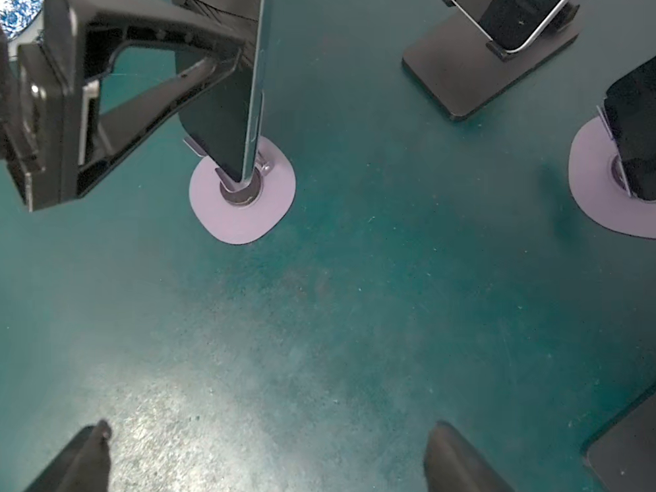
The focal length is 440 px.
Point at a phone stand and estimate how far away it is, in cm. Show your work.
Position in the image: (237, 212)
Opposite edges: (189, 191), (294, 190)
Size in pixels = sqrt((294 - 189)**2 + (191 - 190)**2) = 105 px
Physical size ~ 8.6 cm
Depth = focal length * physical size / size in pixels = 440 * 8.6 / 105 = 36.0 cm
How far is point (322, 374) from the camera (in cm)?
30.1
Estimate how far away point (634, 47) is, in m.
0.323
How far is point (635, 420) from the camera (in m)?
0.252
